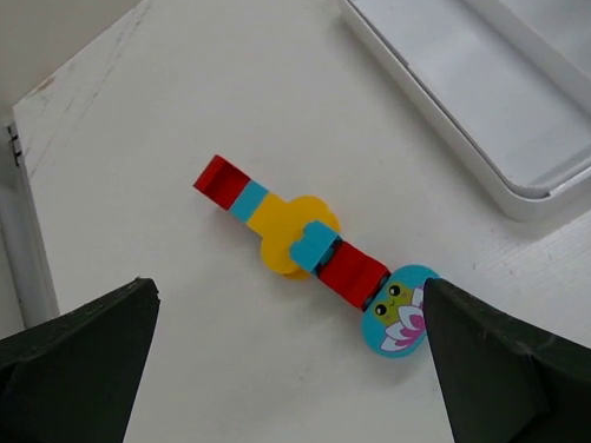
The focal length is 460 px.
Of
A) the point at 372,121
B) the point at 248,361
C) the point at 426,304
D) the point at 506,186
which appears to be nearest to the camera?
the point at 426,304

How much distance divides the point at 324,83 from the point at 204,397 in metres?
0.286

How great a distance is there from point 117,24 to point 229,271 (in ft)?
1.195

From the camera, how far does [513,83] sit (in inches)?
13.49

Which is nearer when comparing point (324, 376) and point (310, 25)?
point (324, 376)

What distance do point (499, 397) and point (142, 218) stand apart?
40.5 cm

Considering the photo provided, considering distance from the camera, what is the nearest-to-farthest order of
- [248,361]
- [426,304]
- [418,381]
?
[426,304], [418,381], [248,361]

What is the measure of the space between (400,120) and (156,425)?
1.041 ft

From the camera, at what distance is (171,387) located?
0.375 m

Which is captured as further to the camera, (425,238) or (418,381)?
(425,238)

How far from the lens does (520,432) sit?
8.2 cm

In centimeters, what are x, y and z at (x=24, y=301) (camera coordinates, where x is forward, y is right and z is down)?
(56.5, -33.3, 9.8)

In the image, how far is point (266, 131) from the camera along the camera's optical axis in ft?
1.388

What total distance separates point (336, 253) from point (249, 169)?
0.484 feet

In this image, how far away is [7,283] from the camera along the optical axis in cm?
56.9

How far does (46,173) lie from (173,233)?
20.6cm

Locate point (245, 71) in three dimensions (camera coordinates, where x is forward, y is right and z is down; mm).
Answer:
(457, -48, -147)

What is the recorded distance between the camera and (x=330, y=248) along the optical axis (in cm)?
29.9

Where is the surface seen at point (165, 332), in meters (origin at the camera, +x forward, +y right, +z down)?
(0.395, -0.111, 0.096)

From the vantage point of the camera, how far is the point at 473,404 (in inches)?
4.13

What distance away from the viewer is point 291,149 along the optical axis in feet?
1.332

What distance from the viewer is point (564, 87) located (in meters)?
0.323

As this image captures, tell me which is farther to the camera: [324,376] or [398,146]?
[398,146]
